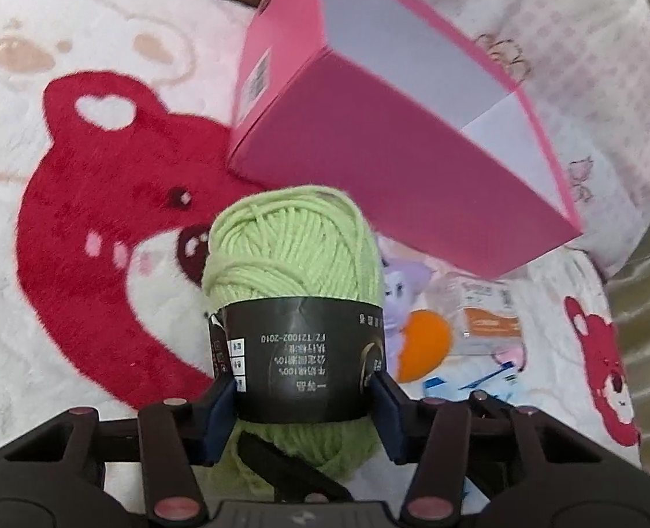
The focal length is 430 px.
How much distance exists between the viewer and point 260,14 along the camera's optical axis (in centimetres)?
35.4

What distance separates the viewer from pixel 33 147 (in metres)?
0.206

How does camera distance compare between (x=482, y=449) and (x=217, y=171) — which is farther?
(x=217, y=171)

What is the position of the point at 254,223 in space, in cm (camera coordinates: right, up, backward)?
(-2.7, 1.5, -16.2)

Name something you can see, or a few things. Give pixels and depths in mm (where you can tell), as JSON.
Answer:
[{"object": "orange ball", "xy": [424, 346], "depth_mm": 287}, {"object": "purple plush toy", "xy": [404, 291], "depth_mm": 292}, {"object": "pink box", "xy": [389, 158], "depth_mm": 274}, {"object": "clear packet", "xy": [487, 314]}]

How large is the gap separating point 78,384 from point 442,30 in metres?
0.457

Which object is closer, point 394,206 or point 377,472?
point 377,472

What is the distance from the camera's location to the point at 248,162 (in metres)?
0.274

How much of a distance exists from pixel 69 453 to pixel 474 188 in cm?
30.3

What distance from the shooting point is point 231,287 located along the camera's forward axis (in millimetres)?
152

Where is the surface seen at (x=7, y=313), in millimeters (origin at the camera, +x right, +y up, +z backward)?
(-145, -21, -158)

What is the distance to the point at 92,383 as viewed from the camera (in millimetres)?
169

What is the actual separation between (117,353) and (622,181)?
754mm

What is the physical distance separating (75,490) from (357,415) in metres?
0.099

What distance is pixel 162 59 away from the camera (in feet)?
0.983

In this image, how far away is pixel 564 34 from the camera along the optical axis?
45.6cm

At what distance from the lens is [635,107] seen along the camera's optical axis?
521mm

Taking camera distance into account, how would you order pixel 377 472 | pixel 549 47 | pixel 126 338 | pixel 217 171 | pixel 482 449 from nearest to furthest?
1. pixel 482 449
2. pixel 126 338
3. pixel 377 472
4. pixel 217 171
5. pixel 549 47
